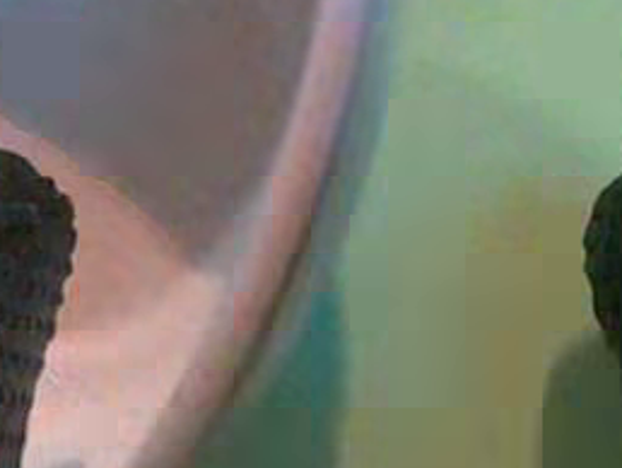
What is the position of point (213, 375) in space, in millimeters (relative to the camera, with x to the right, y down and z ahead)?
(-9, 12, 86)

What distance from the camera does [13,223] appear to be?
0.285ft

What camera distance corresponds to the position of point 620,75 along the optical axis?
12.8cm

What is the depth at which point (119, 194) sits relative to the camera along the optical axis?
143 millimetres

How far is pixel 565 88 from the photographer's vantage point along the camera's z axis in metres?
0.131

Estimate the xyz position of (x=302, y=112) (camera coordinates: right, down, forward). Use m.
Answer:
(-0.001, -0.010, 0.081)

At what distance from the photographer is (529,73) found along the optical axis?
134mm

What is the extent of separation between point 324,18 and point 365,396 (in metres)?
0.061

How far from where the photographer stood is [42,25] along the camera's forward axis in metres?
0.155

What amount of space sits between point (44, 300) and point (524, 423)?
0.055m

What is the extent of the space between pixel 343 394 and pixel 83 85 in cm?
6.3

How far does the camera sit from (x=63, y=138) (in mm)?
151

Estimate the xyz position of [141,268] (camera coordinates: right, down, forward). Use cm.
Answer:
(-2.4, 0.5, 13.6)

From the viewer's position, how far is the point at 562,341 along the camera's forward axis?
0.116 metres

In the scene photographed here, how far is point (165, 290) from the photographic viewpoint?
130 mm
